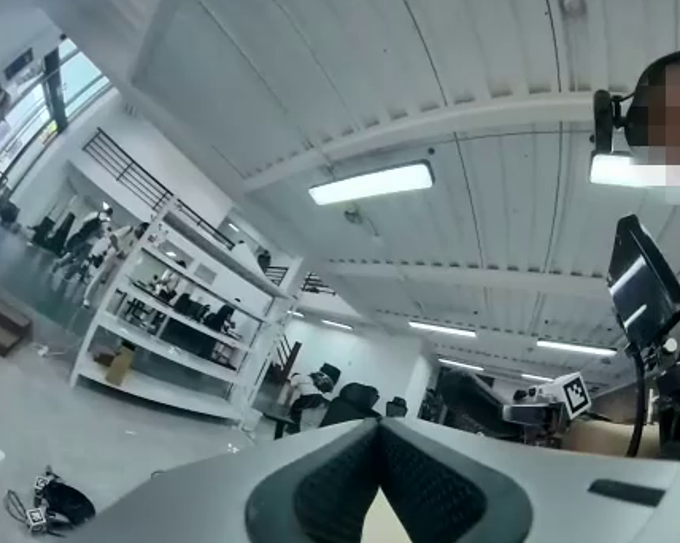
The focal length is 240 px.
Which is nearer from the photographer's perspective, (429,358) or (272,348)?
(272,348)

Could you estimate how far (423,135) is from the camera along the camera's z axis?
1.481 m

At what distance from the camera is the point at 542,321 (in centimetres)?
295.1

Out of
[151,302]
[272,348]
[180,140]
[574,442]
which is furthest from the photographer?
[272,348]

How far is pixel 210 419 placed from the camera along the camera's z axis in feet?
8.279

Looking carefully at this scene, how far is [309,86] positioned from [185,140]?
72.07 inches

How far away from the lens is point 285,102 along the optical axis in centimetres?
187.2

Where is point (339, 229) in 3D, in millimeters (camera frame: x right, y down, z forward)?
(-15, -584, 3310)

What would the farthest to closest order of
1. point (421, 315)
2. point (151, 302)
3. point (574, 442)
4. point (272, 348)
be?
point (421, 315), point (272, 348), point (151, 302), point (574, 442)

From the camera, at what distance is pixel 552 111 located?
91.0 cm

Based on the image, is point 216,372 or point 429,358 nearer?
point 216,372

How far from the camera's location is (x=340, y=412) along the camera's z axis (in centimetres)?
153.4

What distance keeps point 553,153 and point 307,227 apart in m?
3.092

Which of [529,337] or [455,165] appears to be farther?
[529,337]

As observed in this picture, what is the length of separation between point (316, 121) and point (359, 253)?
2.048 metres

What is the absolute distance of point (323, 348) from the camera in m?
6.197

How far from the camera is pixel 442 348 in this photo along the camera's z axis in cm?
504.5

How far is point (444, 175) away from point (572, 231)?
1.298 m

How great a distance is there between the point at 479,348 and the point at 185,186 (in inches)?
379.65

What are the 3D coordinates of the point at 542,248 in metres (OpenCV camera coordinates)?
(2.020, -0.284, 1.924)

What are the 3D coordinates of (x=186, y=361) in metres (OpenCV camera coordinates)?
(-1.635, 0.899, 2.230)

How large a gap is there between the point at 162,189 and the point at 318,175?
6.838 m

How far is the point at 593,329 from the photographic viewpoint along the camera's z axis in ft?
7.912
